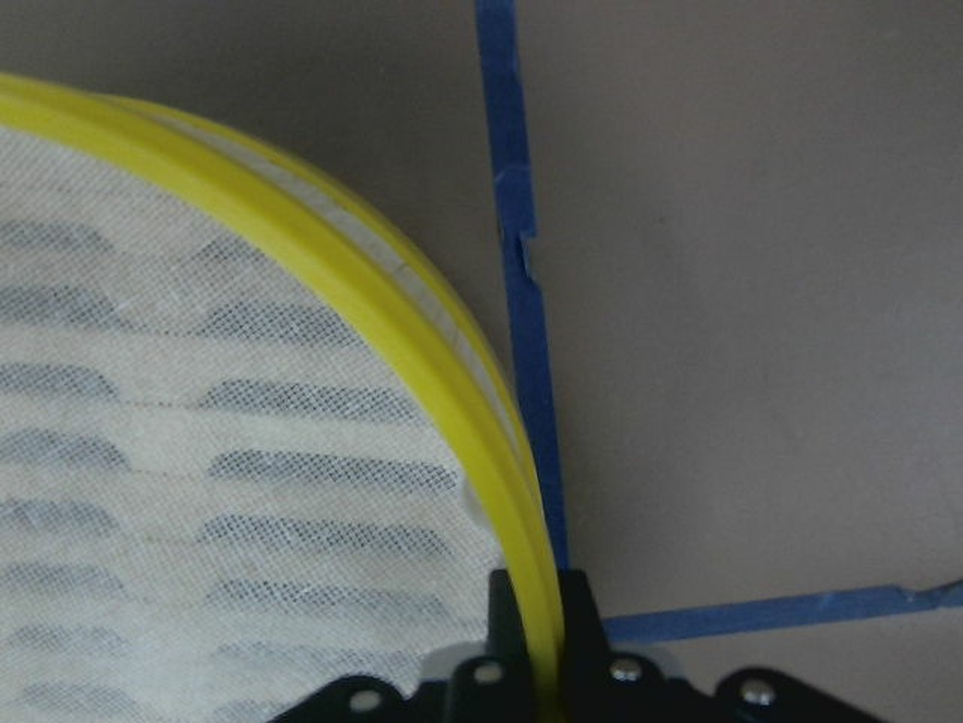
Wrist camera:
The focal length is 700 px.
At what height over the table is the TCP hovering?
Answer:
About 4.5cm
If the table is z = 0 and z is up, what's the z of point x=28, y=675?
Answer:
About 3.4cm
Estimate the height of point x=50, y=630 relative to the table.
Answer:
About 3.3cm
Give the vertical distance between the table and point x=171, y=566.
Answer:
About 3.4cm
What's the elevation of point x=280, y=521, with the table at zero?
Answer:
About 3.7cm
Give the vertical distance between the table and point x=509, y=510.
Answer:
About 7.7cm
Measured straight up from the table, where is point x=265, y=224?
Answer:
About 8.1cm
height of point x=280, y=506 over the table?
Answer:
About 3.7cm
